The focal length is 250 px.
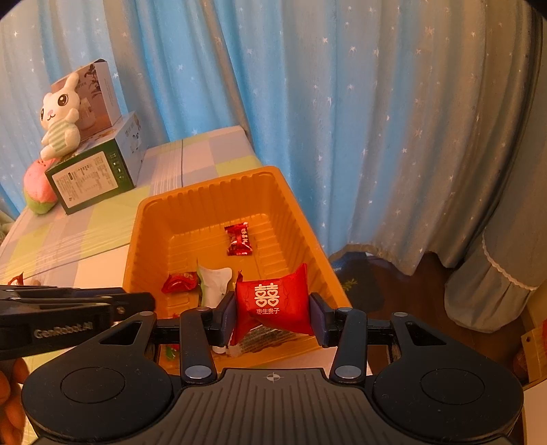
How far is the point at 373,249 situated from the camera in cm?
120.0

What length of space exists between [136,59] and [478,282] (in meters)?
1.432

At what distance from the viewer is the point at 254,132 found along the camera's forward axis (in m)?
0.763

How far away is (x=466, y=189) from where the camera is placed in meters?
0.873

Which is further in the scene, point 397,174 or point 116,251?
point 397,174

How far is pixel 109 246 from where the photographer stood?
38.2cm

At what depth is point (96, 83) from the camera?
1.372 feet

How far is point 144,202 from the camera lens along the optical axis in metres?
0.345

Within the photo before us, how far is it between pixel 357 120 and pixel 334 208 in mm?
367

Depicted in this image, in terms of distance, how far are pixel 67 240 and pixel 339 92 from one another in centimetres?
79.6

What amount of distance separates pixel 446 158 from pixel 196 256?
0.843 m

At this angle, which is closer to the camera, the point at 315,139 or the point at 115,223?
the point at 115,223

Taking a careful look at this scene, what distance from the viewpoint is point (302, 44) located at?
555 millimetres

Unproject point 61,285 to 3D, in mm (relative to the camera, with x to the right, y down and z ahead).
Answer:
(-364, 85, 327)

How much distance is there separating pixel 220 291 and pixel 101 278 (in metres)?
0.219

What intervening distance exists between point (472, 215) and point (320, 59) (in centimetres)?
88.8

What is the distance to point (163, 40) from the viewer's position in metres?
0.534

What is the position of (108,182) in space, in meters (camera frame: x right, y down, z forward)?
(-0.357, -0.118, 0.470)

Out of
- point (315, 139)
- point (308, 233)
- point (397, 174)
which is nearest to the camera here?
point (308, 233)

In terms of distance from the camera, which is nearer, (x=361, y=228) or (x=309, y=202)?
(x=309, y=202)

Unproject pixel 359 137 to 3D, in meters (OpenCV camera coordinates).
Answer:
(0.290, -0.334, 0.782)

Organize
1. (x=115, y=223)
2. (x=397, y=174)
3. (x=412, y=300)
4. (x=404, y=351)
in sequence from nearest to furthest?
(x=404, y=351) → (x=115, y=223) → (x=397, y=174) → (x=412, y=300)

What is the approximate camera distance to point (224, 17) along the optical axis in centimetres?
48.6
